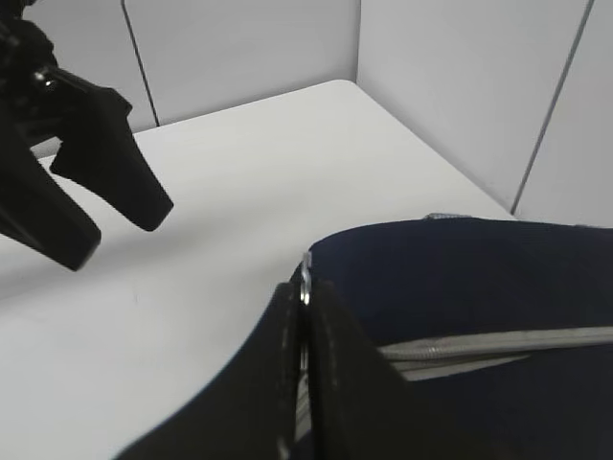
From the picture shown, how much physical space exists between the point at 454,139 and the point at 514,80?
0.445 feet

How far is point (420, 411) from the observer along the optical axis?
0.066 m

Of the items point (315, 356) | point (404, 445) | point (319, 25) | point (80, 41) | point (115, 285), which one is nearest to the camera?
point (404, 445)

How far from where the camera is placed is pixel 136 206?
0.884 feet

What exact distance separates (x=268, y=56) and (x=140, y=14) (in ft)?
0.662

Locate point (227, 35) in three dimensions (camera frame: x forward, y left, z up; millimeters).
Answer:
(702, 121, 263)

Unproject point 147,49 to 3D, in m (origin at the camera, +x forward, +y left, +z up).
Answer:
(0.664, 0.226, 0.229)

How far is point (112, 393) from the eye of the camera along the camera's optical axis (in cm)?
41.7

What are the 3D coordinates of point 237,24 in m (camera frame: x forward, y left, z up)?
(0.698, 0.106, 0.278)

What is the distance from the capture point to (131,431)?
391 mm

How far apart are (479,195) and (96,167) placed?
466mm

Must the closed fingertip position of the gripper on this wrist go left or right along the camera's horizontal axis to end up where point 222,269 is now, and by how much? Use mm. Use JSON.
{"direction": "left", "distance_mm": 94}

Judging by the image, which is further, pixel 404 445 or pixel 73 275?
pixel 73 275

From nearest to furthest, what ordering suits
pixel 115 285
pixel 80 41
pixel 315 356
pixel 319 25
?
pixel 315 356 → pixel 115 285 → pixel 80 41 → pixel 319 25

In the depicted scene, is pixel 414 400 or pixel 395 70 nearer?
pixel 414 400

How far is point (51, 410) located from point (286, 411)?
1.409ft

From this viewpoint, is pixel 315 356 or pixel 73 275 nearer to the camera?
pixel 315 356

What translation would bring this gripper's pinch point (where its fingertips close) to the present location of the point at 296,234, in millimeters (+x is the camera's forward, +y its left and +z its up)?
(434, 14, 0)

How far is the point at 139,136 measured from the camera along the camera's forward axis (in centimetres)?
72.5

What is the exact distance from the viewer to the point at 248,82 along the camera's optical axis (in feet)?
2.517

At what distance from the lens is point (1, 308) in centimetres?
49.1

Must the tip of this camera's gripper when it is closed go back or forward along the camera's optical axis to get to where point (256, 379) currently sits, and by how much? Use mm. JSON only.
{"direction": "back", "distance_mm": 46}

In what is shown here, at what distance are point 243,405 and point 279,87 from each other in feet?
2.529

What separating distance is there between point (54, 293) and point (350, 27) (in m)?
0.593

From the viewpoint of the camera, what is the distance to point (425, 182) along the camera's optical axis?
0.613 meters

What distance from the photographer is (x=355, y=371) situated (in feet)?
0.255

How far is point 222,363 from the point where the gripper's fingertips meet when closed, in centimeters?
34.1
